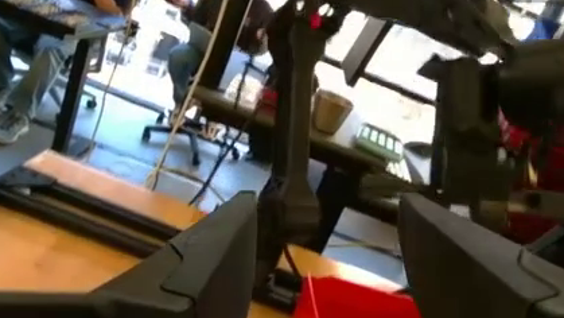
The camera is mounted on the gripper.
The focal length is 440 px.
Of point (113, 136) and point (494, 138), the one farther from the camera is point (113, 136).
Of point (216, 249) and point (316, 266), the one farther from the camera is point (316, 266).
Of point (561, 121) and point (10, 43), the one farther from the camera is point (10, 43).
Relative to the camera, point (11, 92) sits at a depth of 2.242 meters.
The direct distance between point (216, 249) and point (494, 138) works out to 0.355 meters.
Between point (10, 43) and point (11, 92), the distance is 0.253 meters.
